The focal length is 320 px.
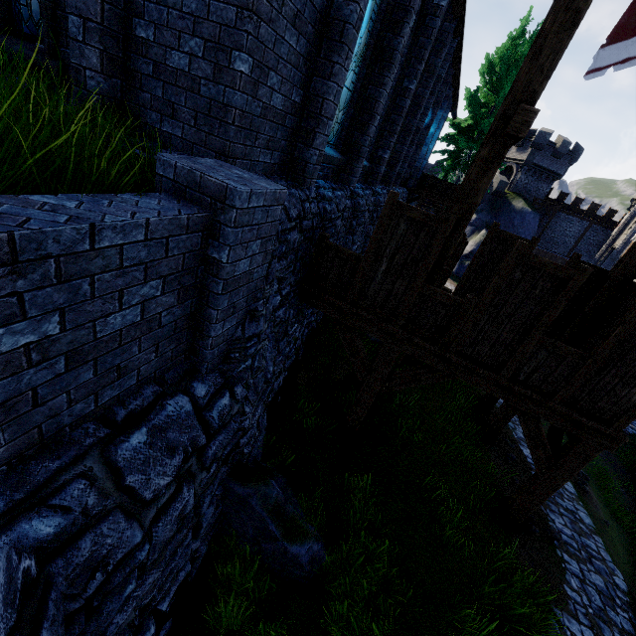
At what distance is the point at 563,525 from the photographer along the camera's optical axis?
782 centimetres

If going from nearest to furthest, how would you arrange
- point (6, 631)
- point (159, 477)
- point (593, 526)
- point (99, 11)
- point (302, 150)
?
point (6, 631) → point (159, 477) → point (99, 11) → point (302, 150) → point (593, 526)

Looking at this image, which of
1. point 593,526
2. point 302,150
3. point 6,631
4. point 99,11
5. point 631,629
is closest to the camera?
point 6,631

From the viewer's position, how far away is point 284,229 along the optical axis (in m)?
5.00

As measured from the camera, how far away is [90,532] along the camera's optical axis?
8.23ft

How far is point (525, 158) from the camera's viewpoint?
3819 cm

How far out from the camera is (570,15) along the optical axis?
3.90 meters

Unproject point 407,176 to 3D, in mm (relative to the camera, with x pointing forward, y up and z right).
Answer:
(17562, 7821, 4967)

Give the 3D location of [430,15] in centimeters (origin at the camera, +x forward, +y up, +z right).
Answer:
(883, 840, 313)

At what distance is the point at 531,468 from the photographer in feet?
31.4

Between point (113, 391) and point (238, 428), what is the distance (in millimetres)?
2106

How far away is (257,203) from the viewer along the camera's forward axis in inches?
127

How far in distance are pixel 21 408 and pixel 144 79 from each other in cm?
431

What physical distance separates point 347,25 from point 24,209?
5.08 metres

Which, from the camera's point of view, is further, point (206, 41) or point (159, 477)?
point (206, 41)

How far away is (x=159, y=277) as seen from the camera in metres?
2.80

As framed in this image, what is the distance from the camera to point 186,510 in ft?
12.0

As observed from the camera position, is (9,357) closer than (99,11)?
Yes

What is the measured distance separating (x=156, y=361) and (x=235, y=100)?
323 cm

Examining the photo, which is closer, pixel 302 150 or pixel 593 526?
pixel 302 150

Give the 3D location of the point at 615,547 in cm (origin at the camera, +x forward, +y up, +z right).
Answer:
(870, -627, 815)

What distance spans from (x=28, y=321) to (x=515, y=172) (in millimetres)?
49320

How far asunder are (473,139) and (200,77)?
25.3 meters
